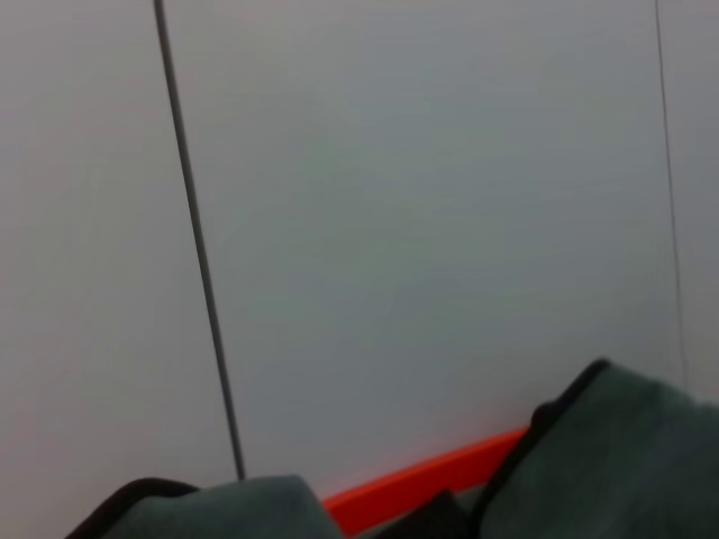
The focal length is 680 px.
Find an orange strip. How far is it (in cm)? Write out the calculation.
Position in the image: (385, 499)
Edges: (423, 462), (435, 493)
Span in pixels = sqrt((435 - 423)^2 + (493 - 462)^2) = 33 px
Actual span ≈ 2.0 cm
Depth = focal length * actual span / span in pixels = 680 * 2.0 / 33 = 41.2 cm
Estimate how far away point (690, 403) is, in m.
0.395
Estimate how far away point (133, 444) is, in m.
0.342
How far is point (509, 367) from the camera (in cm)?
46.7
